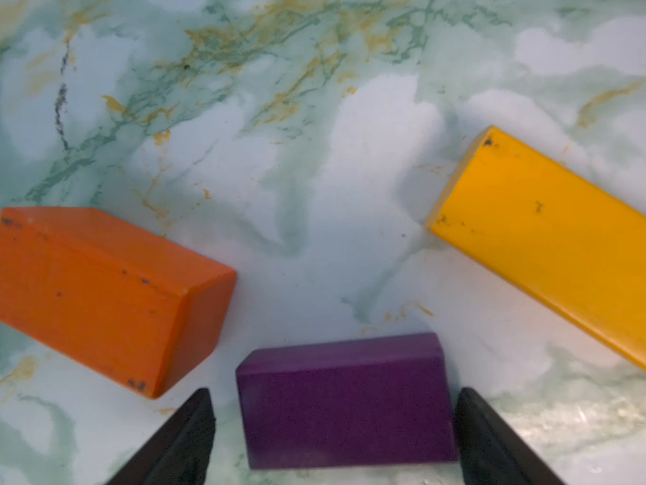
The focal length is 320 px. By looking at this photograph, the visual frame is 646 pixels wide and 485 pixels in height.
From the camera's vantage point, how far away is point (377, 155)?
0.323 feet

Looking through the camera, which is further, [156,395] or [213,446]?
[213,446]

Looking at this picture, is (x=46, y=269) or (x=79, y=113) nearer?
(x=46, y=269)

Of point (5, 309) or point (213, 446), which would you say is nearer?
point (5, 309)

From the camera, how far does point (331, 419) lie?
93 millimetres

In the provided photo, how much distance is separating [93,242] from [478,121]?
0.12m

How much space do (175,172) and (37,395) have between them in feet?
0.32

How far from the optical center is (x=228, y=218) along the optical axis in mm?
109

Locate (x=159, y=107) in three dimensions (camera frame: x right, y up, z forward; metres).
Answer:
(-0.056, 0.044, 0.109)

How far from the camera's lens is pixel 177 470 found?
83mm

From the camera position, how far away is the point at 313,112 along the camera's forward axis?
0.330ft

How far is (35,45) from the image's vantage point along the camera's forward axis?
11.5 cm

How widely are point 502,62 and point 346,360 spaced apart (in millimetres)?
92

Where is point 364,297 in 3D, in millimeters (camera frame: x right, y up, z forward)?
(13, -16, 103)

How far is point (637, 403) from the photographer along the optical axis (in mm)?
93

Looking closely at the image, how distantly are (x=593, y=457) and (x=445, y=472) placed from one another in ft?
0.14

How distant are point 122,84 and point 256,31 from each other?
5.1cm

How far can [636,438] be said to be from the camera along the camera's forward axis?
0.09 metres

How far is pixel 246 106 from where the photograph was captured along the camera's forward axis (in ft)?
0.34

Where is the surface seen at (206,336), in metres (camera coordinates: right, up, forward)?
(-0.036, -0.027, 0.101)
